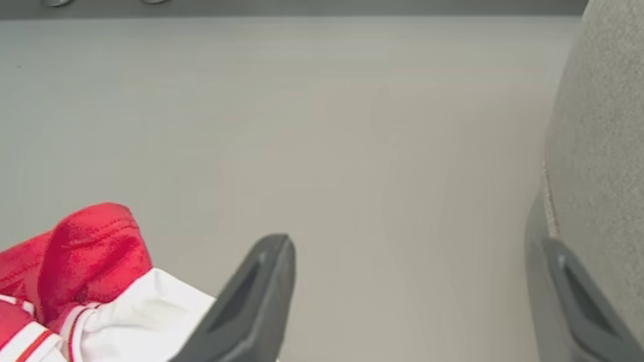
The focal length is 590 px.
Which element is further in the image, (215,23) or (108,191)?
(215,23)

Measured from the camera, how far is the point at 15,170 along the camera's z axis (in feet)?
1.86

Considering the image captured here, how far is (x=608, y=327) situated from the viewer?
8.4cm

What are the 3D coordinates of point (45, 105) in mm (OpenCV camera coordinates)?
(-271, -74, 614)

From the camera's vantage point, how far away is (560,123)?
1.048 ft

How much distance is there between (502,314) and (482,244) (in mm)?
61

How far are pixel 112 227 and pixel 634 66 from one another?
24.4cm

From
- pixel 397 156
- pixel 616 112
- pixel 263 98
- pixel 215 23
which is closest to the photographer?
pixel 616 112

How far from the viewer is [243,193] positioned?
1.705 ft

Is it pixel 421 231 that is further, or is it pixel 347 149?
pixel 347 149

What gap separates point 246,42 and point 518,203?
0.33 metres

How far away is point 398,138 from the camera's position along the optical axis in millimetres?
535

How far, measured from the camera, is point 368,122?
55.2 centimetres

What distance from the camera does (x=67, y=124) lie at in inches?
23.39

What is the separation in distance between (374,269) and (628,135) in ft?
0.87

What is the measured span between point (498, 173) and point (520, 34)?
18.3 cm

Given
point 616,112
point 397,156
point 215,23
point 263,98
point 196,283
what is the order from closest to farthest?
point 616,112 < point 196,283 < point 397,156 < point 263,98 < point 215,23

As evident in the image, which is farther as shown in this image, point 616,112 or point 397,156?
point 397,156

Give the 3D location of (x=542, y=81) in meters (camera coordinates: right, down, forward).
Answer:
(0.214, -0.097, 0.554)

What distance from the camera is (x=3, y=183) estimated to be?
0.56 meters

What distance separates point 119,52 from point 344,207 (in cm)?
31.6

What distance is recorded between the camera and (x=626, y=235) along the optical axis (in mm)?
222

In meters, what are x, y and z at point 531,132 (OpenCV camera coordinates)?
(0.191, -0.044, 0.519)
